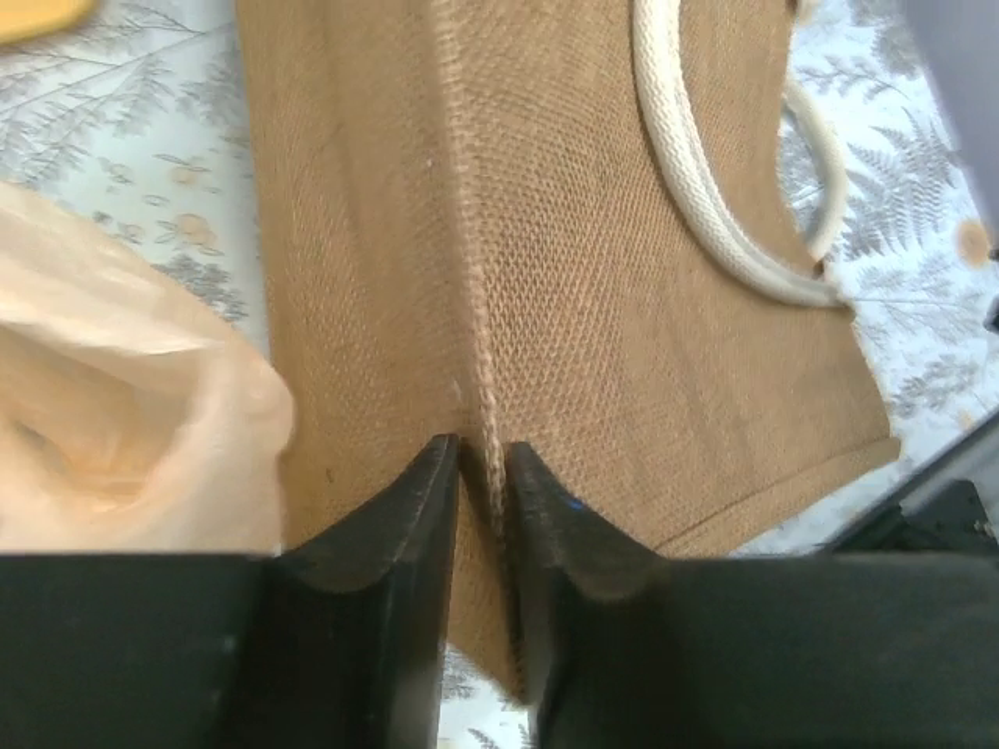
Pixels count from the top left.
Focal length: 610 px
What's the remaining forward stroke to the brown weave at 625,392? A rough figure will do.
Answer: Approximately 4 cm.
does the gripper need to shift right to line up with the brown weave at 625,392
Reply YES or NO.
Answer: YES.
